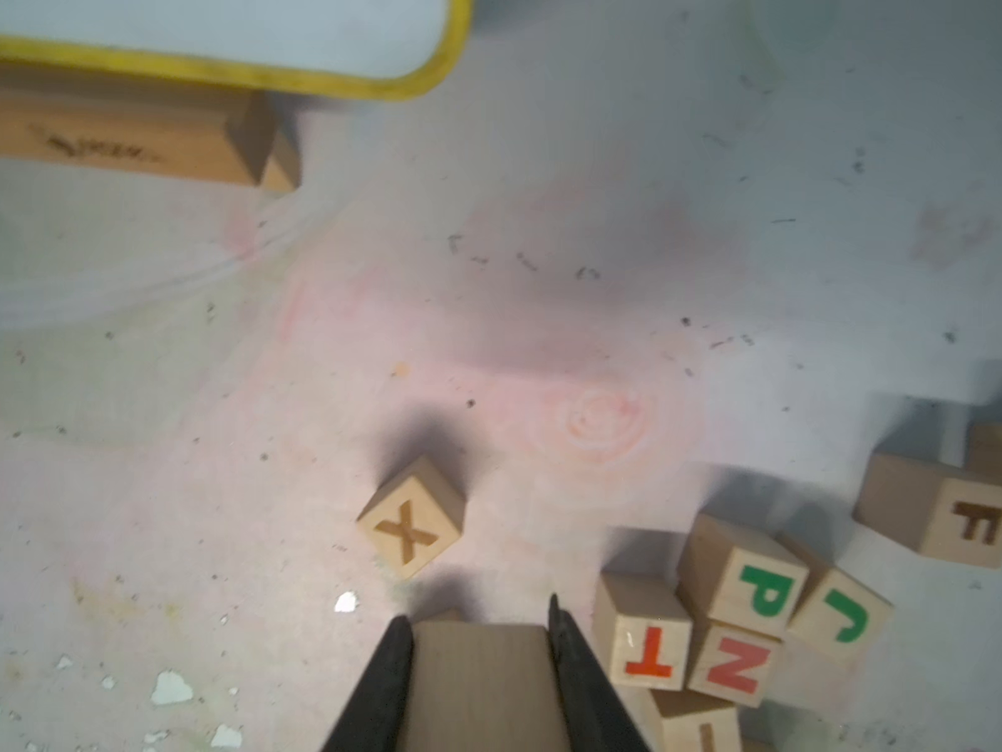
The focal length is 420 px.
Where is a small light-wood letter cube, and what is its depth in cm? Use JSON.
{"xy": [842, 615], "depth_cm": 15.9}
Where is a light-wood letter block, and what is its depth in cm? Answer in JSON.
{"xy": [742, 578], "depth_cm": 15.9}
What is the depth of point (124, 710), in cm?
21.0
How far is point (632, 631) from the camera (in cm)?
16.4
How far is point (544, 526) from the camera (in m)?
0.190
